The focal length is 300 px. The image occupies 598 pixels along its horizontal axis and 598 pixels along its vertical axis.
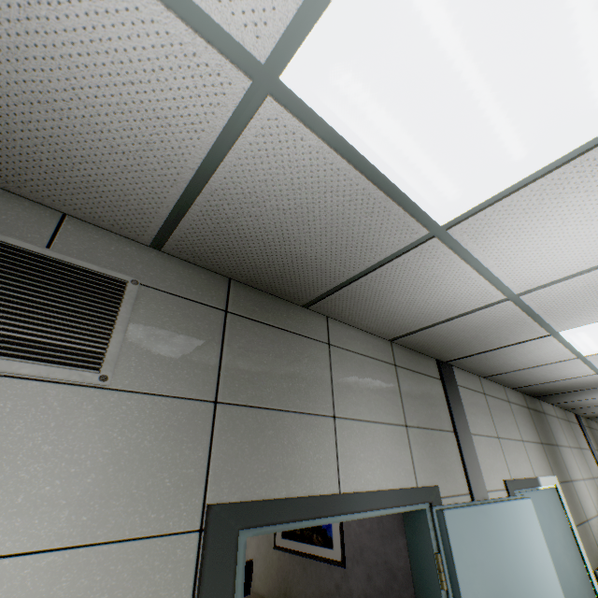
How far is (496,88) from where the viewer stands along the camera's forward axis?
0.90 metres

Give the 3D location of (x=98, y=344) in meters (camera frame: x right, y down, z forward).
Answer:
(-0.80, 0.18, 1.19)

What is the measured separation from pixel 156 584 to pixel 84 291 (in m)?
1.11

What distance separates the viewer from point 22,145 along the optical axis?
1027mm

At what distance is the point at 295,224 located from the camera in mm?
1381

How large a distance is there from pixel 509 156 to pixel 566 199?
42 centimetres

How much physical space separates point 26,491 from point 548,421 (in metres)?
6.60

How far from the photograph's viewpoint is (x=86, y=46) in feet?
2.60

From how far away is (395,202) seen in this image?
129 centimetres

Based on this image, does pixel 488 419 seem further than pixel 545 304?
Yes

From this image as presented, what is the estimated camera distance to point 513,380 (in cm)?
395

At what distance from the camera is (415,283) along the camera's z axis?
1.84m

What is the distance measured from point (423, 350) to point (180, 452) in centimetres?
236

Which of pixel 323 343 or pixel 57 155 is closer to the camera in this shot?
pixel 57 155

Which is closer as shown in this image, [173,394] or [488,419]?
[173,394]

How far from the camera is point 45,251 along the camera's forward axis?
1194mm

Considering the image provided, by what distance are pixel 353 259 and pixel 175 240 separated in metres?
0.92

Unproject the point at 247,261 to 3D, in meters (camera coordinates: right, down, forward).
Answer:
(-0.28, -0.20, 1.61)

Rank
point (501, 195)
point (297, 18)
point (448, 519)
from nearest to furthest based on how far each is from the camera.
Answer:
point (297, 18) < point (501, 195) < point (448, 519)

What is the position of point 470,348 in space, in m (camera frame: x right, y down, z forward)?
(1.63, 0.47, 2.84)

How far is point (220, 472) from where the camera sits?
132cm

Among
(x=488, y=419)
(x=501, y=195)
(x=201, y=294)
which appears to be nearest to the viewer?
(x=501, y=195)

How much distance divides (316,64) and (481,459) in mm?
3540
